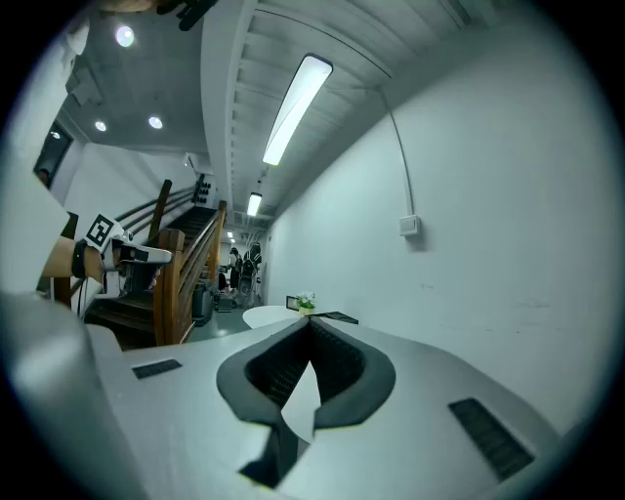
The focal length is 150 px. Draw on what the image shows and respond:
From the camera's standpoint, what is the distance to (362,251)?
2.914 feet

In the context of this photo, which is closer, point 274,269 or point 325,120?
point 325,120

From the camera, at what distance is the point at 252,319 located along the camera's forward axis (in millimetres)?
830

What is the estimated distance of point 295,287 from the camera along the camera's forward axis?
1.783 meters

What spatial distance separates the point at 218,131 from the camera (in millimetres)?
1115

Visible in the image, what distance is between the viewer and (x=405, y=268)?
0.619m

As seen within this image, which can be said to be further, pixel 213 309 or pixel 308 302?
pixel 213 309

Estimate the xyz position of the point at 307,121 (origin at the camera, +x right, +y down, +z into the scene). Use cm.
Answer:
(-6.2, -130.5, 124.9)

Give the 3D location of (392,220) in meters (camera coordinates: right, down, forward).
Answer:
(0.415, -0.145, 0.715)

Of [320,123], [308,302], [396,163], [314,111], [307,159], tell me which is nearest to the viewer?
[396,163]

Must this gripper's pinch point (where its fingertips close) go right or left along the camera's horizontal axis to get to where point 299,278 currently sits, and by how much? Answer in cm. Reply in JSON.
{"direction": "left", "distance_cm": 15.7}

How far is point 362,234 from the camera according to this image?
2.968 ft

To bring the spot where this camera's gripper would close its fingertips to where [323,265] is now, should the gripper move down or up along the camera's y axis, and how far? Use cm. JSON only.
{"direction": "down", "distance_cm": 9.9}

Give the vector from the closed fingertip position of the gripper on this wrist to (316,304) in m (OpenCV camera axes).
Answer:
(0.041, 0.458, 1.180)

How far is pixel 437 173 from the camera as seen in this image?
0.492m

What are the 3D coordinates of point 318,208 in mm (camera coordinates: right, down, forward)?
(59, -408, 1496)

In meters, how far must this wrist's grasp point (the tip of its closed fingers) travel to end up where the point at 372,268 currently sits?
0.776

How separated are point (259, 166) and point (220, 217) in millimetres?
1409

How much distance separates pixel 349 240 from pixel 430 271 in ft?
1.888

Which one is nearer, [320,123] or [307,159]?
[320,123]

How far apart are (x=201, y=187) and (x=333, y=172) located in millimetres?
4842

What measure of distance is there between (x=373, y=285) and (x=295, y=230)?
1.473m

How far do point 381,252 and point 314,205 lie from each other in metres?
1.034

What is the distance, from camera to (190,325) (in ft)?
5.313

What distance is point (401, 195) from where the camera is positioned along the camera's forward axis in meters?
0.669

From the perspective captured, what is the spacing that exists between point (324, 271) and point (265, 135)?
1665 millimetres

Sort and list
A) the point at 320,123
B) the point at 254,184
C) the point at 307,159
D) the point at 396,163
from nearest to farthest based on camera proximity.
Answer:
the point at 396,163
the point at 320,123
the point at 307,159
the point at 254,184
